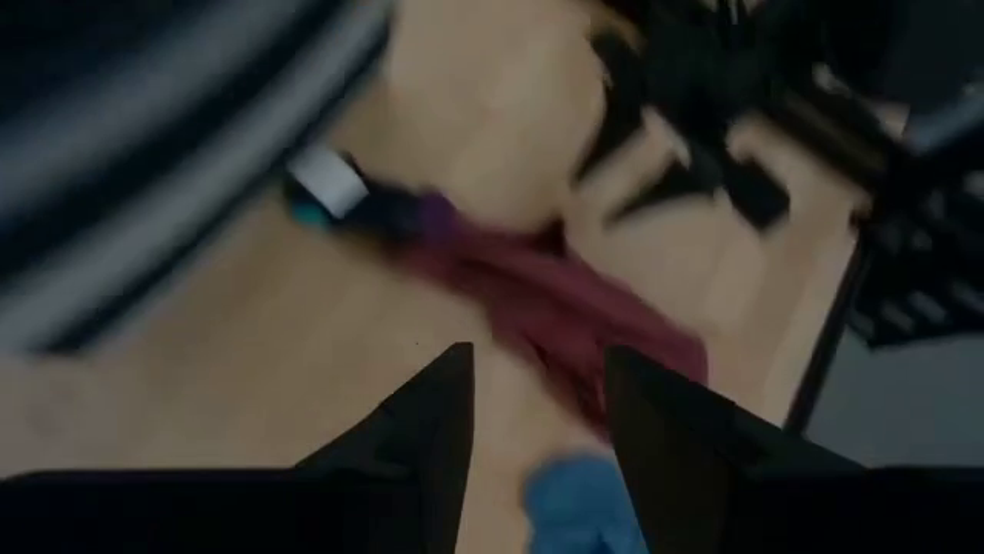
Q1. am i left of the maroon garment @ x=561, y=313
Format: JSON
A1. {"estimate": true}

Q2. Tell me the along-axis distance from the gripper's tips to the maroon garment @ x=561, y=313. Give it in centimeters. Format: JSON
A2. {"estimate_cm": 26.6}

